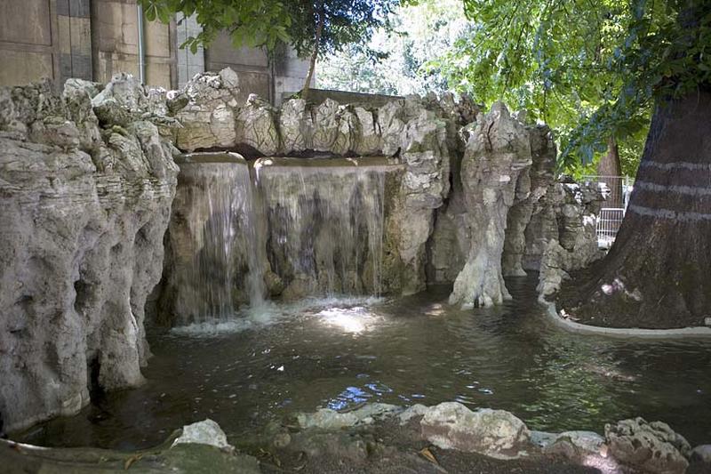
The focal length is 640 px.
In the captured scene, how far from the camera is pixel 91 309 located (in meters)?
6.61

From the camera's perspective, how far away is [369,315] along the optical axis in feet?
33.2

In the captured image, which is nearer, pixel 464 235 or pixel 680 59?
pixel 680 59

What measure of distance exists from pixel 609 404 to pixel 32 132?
238 inches

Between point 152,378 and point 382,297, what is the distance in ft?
16.7

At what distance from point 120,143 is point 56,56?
8643mm

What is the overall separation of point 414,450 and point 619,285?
20.2 ft

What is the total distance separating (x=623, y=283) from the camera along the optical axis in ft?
30.9

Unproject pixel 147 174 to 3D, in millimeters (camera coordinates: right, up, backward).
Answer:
(-2303, 690, -7078)

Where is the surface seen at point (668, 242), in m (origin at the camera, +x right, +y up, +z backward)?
(4.56, -0.08, -9.29)

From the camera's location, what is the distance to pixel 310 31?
15438mm

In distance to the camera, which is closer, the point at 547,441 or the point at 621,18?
the point at 547,441

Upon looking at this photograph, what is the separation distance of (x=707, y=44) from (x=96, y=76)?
12.2m

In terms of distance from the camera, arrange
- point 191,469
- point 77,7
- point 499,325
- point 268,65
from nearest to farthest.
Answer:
point 191,469, point 499,325, point 77,7, point 268,65

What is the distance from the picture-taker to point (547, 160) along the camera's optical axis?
12.6 m

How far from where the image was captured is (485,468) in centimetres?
425

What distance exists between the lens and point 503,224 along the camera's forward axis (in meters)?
11.4

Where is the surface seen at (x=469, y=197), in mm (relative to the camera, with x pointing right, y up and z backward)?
(2041, 699, -11398)

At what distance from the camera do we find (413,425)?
190 inches

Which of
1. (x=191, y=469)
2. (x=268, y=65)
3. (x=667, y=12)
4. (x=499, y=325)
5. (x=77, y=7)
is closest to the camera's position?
(x=191, y=469)

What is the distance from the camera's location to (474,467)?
14.0 ft

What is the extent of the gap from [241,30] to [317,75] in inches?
1056

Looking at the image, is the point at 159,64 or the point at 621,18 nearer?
the point at 621,18
